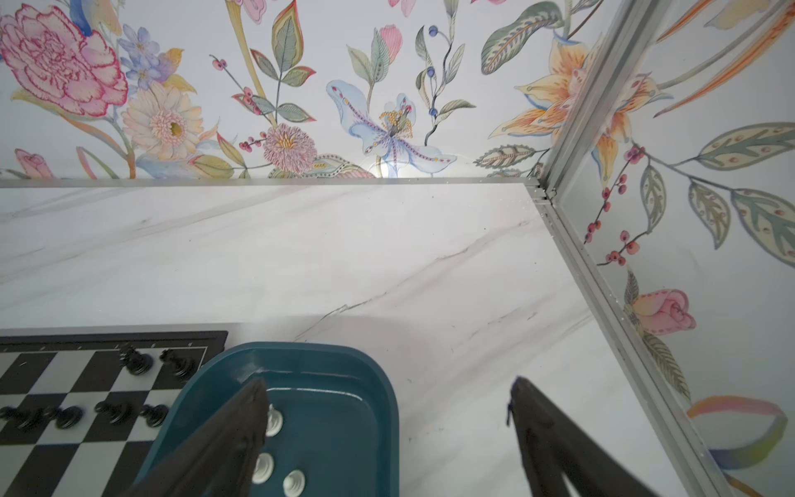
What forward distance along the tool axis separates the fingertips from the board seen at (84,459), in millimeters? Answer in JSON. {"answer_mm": 60}
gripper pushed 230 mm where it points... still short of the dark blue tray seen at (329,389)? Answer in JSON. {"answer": false}
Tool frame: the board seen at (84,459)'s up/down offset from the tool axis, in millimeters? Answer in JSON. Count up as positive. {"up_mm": -156}
